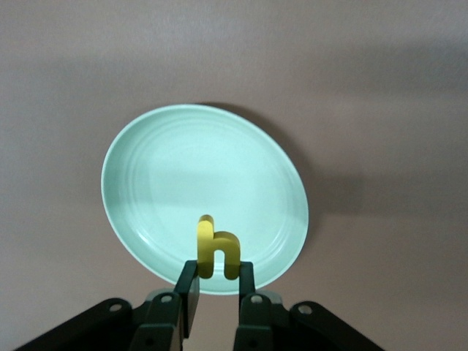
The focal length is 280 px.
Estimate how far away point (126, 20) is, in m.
0.234
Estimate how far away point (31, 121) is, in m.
0.294
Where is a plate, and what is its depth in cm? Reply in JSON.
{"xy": [184, 162], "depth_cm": 27.3}
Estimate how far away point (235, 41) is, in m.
0.223
